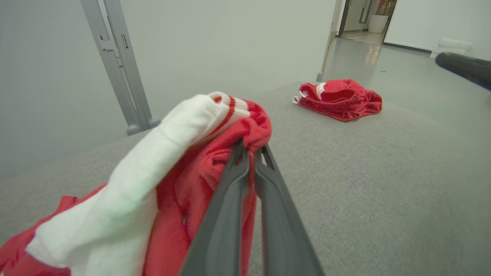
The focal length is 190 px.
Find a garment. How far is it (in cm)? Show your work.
Pixel: (338, 99)
Endpoints: (294, 103), (381, 98)
Span in pixels = sqrt((381 - 294)^2 + (103 - 98)^2) = 87 px
Physical span: about 18.7 cm
Distance from the camera = focal length * physical span / span in pixels = 190 * 18.7 / 87 = 40.8 cm
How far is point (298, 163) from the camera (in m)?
0.27
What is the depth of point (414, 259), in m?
0.17
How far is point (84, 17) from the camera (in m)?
0.41
